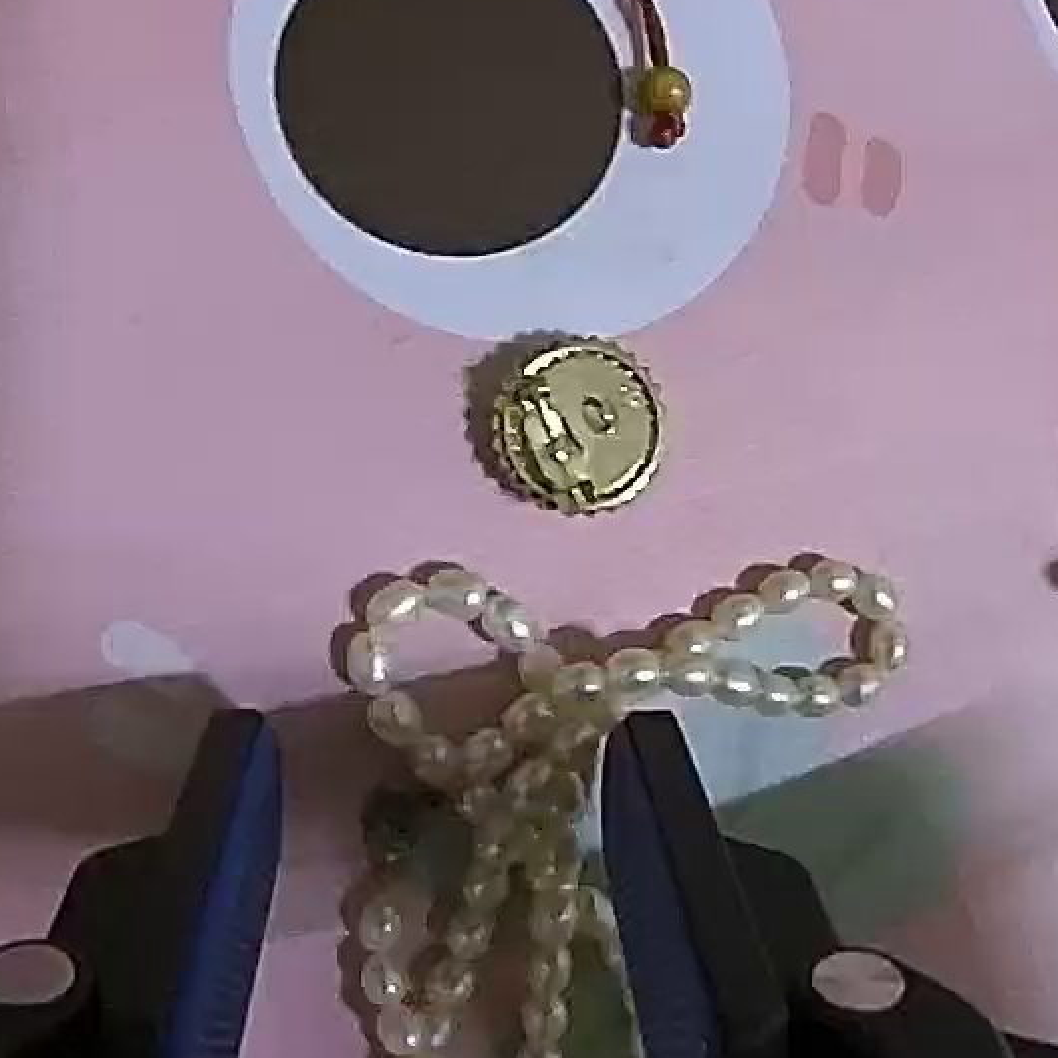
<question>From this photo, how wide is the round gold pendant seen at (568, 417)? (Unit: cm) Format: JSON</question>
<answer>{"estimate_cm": 2.0}</answer>
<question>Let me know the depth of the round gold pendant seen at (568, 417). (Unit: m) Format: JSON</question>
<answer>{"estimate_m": 0.134}</answer>
